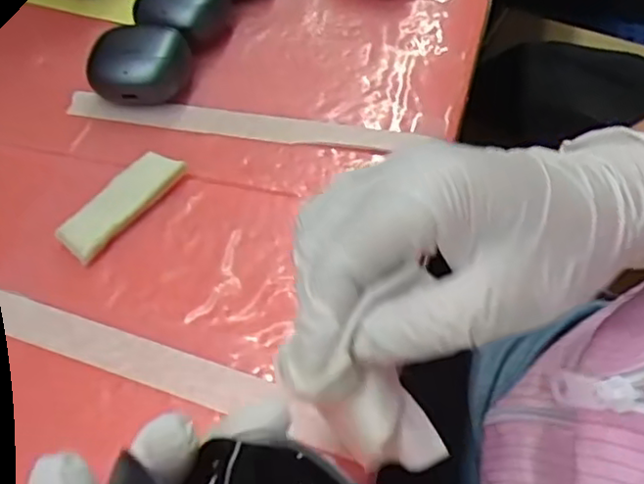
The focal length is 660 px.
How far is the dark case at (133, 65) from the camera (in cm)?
37.6
